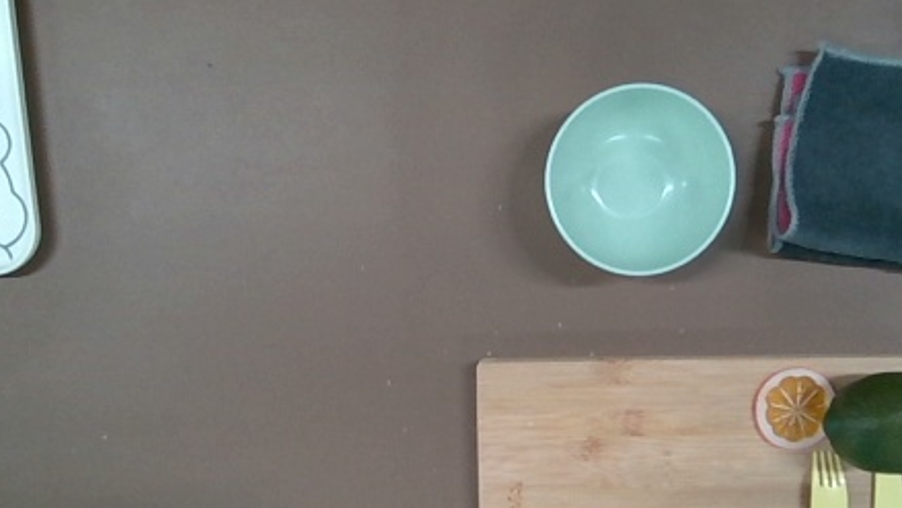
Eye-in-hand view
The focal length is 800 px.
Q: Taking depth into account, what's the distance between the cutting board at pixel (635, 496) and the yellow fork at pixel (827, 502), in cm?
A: 13.3 centimeters.
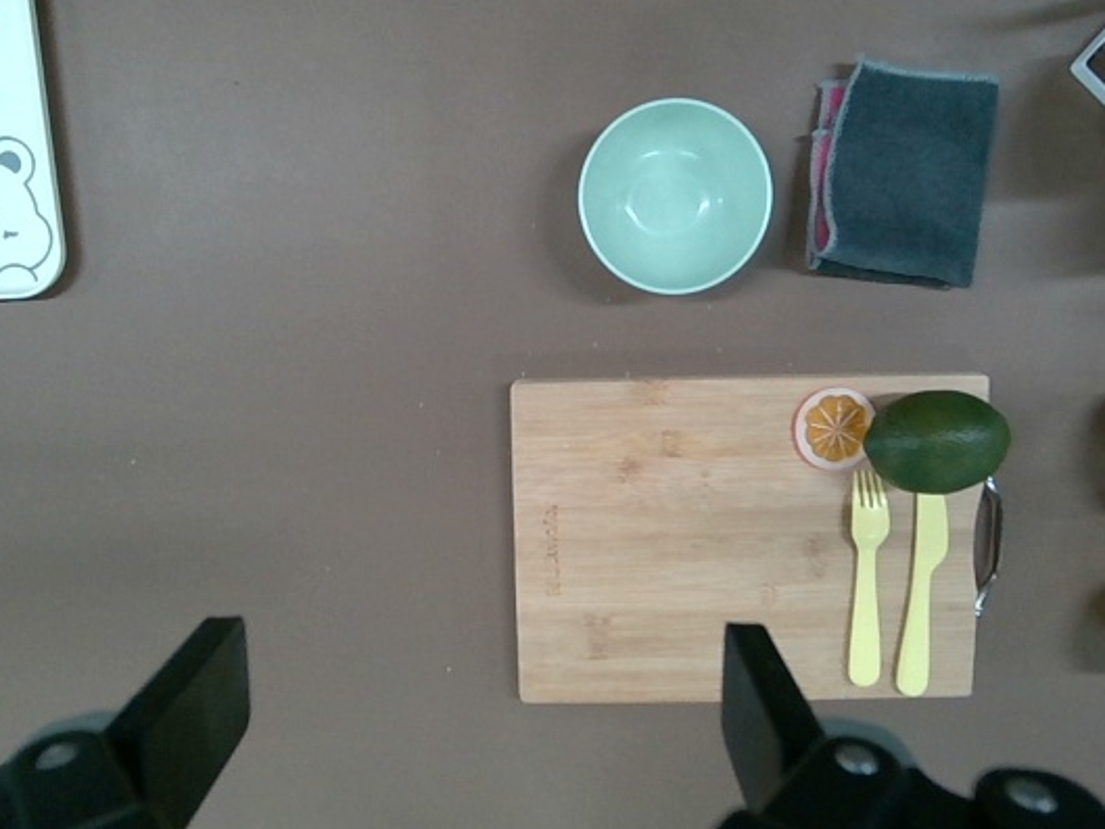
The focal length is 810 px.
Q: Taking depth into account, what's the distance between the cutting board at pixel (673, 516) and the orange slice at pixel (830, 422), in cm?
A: 12.6 centimeters.
